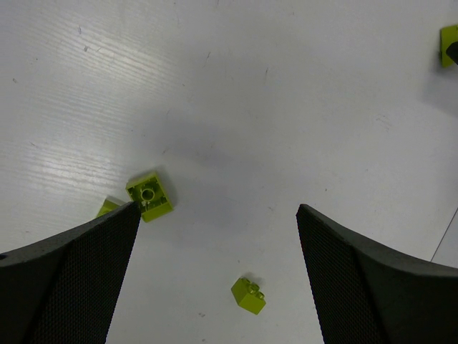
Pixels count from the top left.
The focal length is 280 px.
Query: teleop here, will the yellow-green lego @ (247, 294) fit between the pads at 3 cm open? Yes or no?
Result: no
